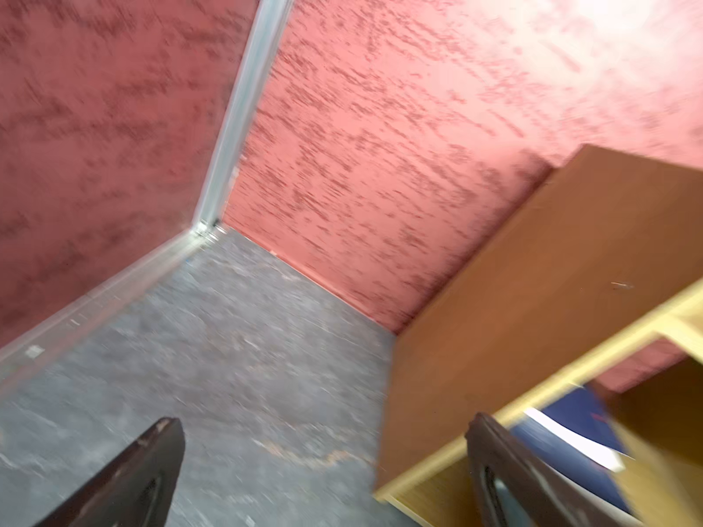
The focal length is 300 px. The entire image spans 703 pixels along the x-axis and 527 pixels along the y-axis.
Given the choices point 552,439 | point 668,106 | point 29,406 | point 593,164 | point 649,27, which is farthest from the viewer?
point 668,106

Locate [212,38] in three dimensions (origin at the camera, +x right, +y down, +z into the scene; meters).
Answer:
(-0.167, -0.252, 0.336)

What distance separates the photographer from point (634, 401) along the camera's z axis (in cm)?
48.7

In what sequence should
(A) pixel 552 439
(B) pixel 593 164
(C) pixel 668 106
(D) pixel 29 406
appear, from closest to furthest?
(D) pixel 29 406
(A) pixel 552 439
(B) pixel 593 164
(C) pixel 668 106

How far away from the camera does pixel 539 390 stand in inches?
9.61

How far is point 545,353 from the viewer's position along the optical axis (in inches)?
10.16

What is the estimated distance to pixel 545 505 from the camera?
0.07 m

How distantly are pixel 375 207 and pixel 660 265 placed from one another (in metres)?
0.37

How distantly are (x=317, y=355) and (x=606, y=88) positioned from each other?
516 millimetres

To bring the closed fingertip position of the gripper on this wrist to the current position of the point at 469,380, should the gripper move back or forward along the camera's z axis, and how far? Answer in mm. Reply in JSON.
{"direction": "forward", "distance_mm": 228}

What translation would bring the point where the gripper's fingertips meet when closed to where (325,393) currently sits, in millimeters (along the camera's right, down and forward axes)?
(-30, 122, 322)

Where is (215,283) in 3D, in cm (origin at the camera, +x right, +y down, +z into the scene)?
(-21.2, 2.9, 44.1)

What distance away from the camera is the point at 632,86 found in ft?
1.34

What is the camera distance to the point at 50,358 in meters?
0.26

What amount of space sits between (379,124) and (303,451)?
0.44 metres

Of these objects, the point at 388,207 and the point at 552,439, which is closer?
the point at 552,439

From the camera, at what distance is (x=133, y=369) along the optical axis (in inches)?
11.70

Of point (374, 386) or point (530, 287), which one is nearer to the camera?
point (530, 287)

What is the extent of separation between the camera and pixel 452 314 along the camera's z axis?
0.44 m

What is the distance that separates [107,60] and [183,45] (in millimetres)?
95

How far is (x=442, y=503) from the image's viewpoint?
379mm

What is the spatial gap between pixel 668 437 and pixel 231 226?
0.74 metres

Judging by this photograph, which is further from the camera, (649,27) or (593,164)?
(649,27)

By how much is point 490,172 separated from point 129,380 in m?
0.54

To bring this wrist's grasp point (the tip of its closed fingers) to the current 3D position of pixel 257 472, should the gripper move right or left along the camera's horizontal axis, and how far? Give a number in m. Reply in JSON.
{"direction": "left", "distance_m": 0.089}

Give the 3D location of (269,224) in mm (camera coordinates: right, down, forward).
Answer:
(-165, -73, 578)

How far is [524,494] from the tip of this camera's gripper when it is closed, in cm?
5.4
